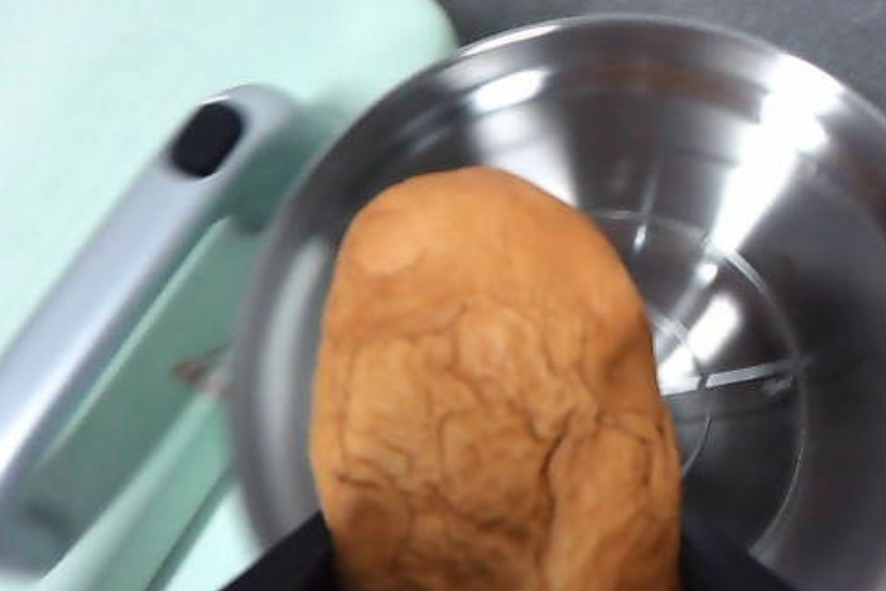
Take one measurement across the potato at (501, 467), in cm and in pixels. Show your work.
Actual span: about 4.8 cm
Endpoints: (315, 471), (677, 464)
Apparent span = sqrt((677 - 315)^2 + (471 - 464)^2) = 362 px
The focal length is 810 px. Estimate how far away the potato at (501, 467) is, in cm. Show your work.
Distance from the camera = focal length * actual span / apparent span = 810 * 4.8 / 362 = 10.7 cm
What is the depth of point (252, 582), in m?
0.094
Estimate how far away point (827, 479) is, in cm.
18.9
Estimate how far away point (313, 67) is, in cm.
25.2
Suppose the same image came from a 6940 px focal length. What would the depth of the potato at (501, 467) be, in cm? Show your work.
Distance from the camera = focal length * actual span / apparent span = 6940 * 4.8 / 362 = 92.0 cm
